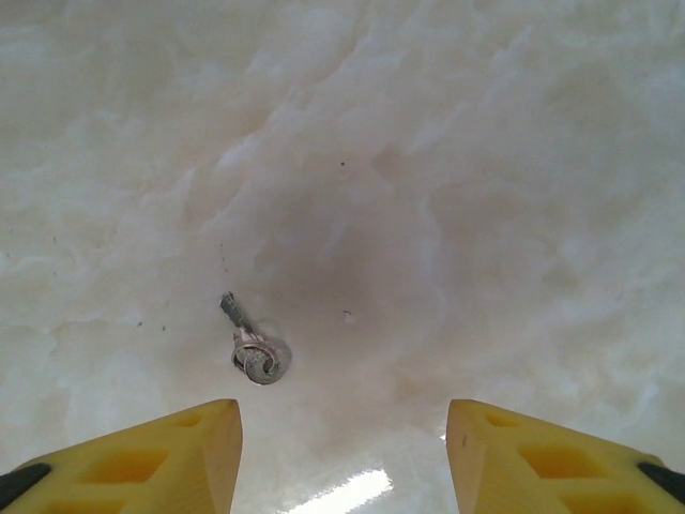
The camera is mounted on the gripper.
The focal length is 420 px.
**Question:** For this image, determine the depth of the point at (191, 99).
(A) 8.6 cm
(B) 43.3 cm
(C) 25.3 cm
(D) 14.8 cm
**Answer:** D

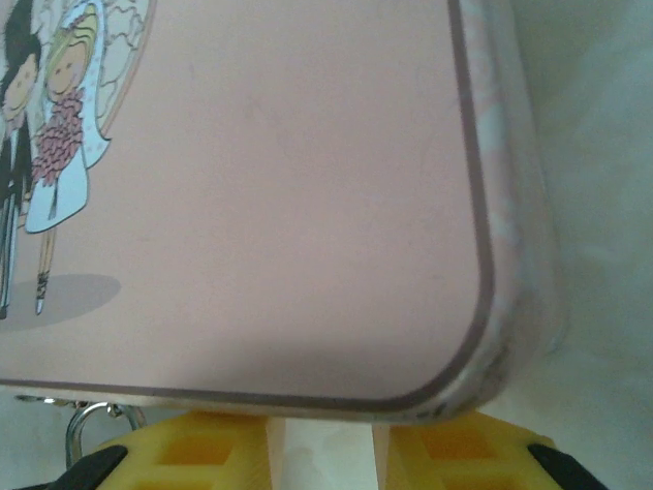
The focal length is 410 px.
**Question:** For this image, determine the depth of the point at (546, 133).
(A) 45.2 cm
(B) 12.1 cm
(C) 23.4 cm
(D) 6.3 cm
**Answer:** B

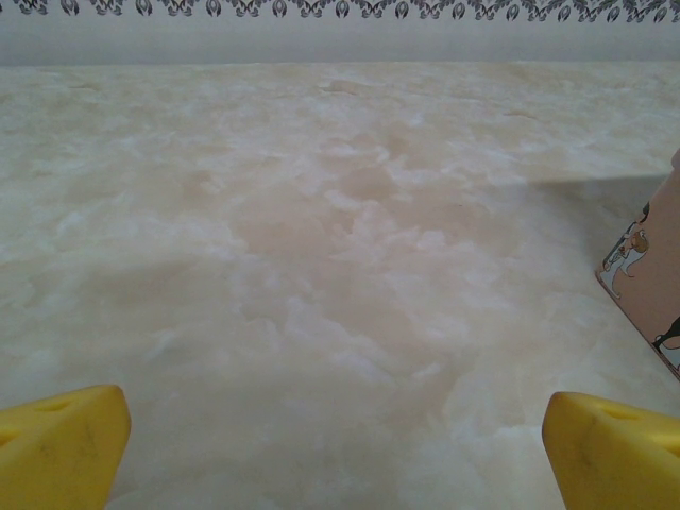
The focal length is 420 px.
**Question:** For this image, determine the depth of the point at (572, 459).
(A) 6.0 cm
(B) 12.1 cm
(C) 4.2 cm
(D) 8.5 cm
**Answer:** D

